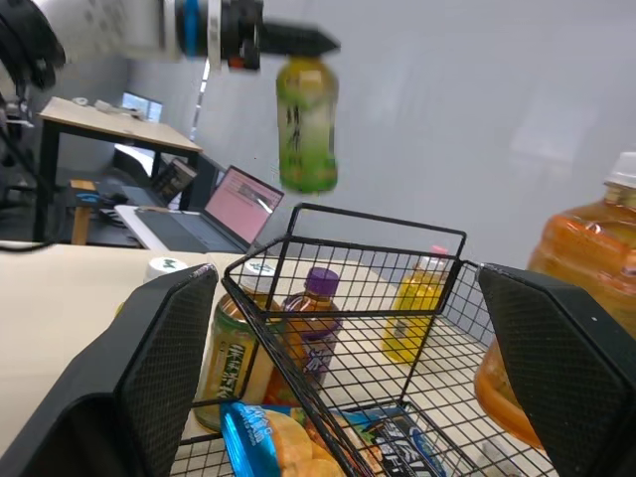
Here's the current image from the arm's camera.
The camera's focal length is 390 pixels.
1. If the orange bottle at (586, 248) and the cap at (323, 282) were swept leftward together in the camera's view, which of the orange bottle at (586, 248) or the cap at (323, 282) would be at the back, liable to be bumped from behind?
the orange bottle
2. Suppose the lens is sharp at the distance of the cap at (323, 282). Is the orange bottle at (586, 248) blurry from being behind the focus or in front of the focus?
in front of the focus
3. Which fits the blank to make this true, closer to or farther from: 'the orange bottle at (586, 248) is ___ the camera than the cap at (323, 282)'?
closer to
4. If the cap at (323, 282) is dragged toward the orange bottle at (586, 248), which side of the cap at (323, 282) trails, right or left?
left
